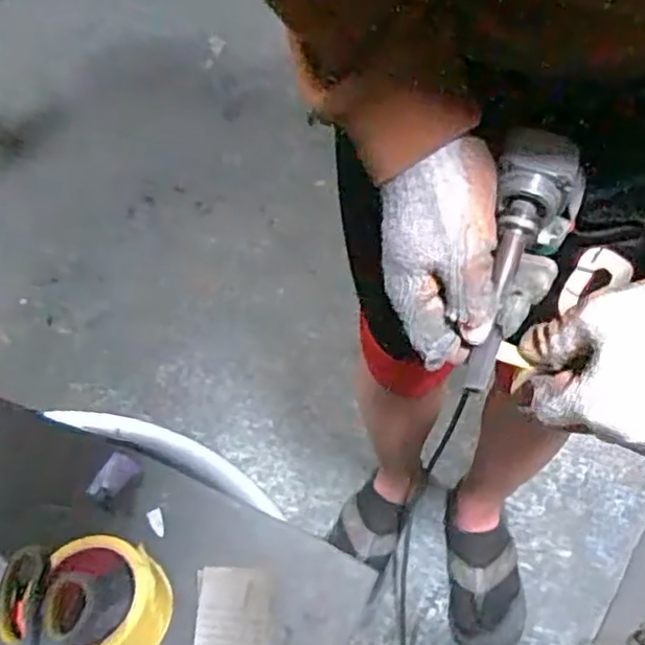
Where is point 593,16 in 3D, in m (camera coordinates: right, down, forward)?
(0.146, -0.162, 0.381)

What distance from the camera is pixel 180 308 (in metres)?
1.179

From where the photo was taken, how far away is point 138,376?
1.106m

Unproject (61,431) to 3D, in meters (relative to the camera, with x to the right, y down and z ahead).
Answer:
(-0.223, 0.096, 0.606)

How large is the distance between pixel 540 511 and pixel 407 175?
2.340 ft

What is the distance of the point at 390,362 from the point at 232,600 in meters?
0.238

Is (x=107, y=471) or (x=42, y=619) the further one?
(x=107, y=471)

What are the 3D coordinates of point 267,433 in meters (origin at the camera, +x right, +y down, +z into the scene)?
(-0.083, 0.171, 1.038)

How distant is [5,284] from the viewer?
1.220 metres

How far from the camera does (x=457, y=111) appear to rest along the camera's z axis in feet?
1.241

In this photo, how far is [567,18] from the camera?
386mm

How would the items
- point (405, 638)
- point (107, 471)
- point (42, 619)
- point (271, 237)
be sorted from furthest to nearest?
1. point (271, 237)
2. point (405, 638)
3. point (107, 471)
4. point (42, 619)

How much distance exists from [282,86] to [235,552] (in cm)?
117.2

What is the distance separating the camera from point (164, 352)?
3.718 ft

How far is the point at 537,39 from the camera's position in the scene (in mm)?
399

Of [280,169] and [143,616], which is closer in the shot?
[143,616]

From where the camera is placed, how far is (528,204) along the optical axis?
1.401 ft

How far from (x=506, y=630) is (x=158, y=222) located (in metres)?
0.917

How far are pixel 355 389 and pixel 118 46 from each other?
0.996 metres

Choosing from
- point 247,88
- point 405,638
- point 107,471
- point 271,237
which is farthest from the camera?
point 247,88

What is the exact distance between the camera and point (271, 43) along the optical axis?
1584 millimetres

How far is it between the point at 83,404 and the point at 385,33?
858mm

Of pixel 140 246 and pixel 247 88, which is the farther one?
pixel 247 88
